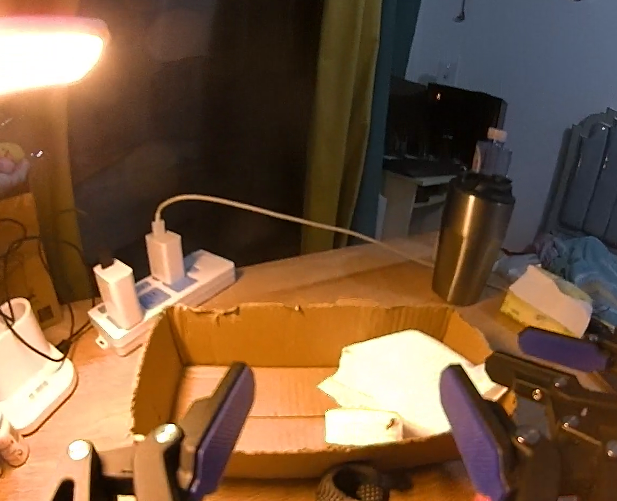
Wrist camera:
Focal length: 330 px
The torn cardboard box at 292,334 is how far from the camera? 11 inches.
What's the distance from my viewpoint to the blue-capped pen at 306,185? No blue-capped pen in view, so I can't say.
